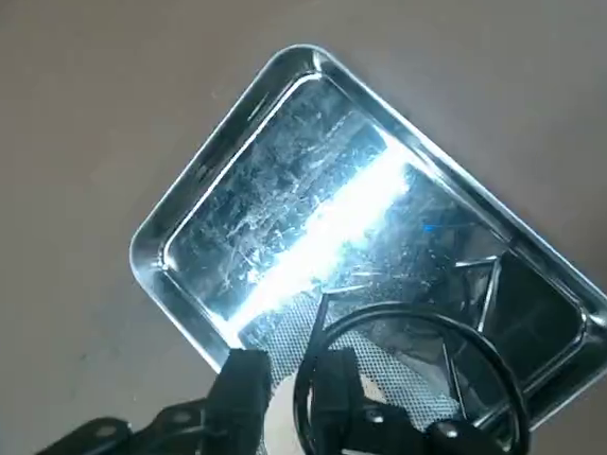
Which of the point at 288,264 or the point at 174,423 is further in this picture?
the point at 288,264

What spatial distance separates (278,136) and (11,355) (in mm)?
311

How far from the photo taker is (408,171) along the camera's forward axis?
0.256 meters

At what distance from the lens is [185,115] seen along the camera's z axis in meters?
0.306

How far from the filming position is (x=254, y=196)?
0.949ft

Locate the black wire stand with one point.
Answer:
(421, 348)

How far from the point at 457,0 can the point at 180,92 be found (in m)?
0.197

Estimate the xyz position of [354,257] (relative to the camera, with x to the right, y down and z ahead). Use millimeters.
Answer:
(34, 20, 268)

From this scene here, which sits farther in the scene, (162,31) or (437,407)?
(162,31)

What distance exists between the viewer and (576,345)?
0.225 meters

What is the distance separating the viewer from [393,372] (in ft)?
0.844

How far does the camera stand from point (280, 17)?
28.2cm

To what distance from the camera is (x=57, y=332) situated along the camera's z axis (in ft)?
1.146

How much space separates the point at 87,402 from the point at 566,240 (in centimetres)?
37.5

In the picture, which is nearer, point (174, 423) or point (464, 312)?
point (174, 423)

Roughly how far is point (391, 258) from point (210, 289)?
13.3cm

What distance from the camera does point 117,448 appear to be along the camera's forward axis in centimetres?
9.1

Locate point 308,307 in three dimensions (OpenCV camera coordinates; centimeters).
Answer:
(0.3, 5.4, 27.8)
